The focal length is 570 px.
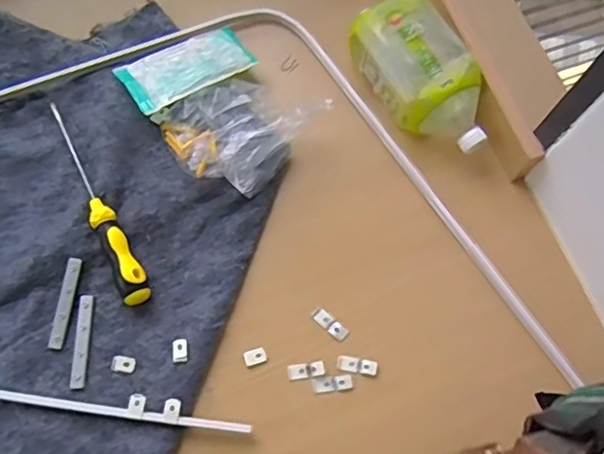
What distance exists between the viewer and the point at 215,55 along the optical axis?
0.656m

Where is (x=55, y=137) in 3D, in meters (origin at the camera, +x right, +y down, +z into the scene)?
(-0.276, -0.100, 0.635)

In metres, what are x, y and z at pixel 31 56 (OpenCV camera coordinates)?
(-0.317, -0.199, 0.662)

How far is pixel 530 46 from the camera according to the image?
62.8 centimetres

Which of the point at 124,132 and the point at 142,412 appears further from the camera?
the point at 124,132

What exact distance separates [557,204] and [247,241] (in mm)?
330

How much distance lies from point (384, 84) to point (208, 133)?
0.204 metres

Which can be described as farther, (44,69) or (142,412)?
(44,69)

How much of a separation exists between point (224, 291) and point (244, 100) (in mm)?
205

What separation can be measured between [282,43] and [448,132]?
0.230 metres

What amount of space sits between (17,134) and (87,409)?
12.10 inches

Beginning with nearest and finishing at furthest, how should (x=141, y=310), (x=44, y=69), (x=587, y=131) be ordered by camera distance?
(x=587, y=131), (x=141, y=310), (x=44, y=69)

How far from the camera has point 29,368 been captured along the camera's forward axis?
1.876 ft

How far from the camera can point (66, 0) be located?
86.2 centimetres

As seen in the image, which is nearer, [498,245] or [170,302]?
[170,302]

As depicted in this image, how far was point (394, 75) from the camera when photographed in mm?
622

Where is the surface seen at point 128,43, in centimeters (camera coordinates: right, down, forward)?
(-20.7, -21.9, 67.6)

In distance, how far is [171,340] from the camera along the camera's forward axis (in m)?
0.580

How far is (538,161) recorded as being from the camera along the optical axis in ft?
1.984

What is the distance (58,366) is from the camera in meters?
0.573

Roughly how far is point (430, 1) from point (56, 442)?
24.28 inches

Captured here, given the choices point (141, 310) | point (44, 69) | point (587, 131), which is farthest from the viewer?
point (44, 69)

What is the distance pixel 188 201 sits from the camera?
620 millimetres
